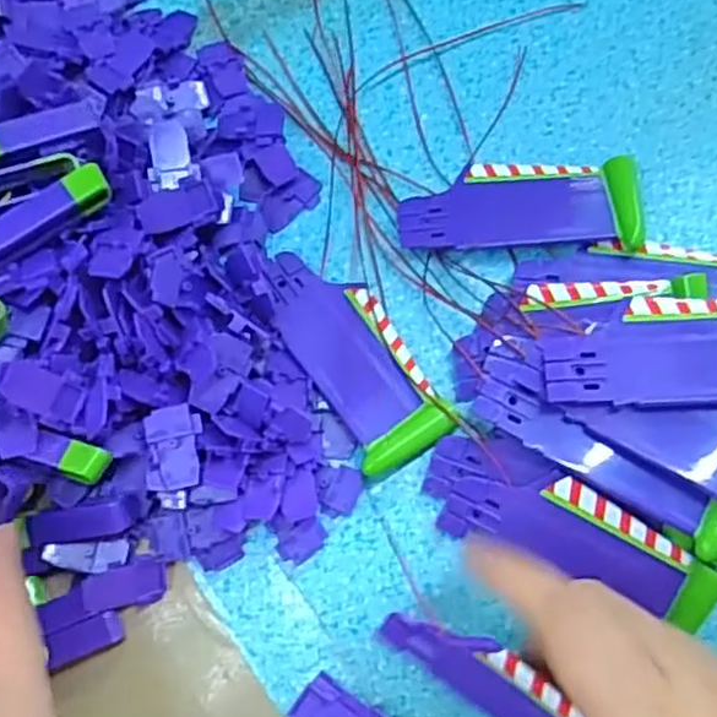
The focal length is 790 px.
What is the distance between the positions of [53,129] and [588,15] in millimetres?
217

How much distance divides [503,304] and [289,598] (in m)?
0.128

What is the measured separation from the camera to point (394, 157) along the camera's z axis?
1.017ft

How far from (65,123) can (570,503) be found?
209 millimetres

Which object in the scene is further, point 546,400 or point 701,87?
point 701,87

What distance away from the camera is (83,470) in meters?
0.250

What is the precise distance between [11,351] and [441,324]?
148mm

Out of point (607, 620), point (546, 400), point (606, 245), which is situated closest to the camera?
point (607, 620)

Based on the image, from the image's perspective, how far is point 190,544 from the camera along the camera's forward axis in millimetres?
267

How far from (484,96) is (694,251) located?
0.101 metres

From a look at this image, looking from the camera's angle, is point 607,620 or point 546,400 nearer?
point 607,620

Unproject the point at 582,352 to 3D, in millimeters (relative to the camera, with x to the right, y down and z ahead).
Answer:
(74, -2, 260)

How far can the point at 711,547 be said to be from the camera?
0.247 m

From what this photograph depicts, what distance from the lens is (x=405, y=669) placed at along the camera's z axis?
0.866ft

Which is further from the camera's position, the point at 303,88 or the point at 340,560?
the point at 303,88

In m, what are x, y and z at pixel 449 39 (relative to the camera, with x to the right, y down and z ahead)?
(0.037, -0.130, 0.321)

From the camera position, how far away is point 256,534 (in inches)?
10.82

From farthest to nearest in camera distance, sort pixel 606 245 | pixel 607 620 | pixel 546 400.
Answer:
1. pixel 606 245
2. pixel 546 400
3. pixel 607 620

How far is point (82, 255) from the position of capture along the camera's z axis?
0.253m

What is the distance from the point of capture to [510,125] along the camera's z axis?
312mm

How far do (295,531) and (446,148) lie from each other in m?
0.158

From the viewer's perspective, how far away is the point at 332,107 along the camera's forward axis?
0.314 m

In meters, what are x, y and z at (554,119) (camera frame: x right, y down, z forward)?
(0.078, -0.095, 0.313)
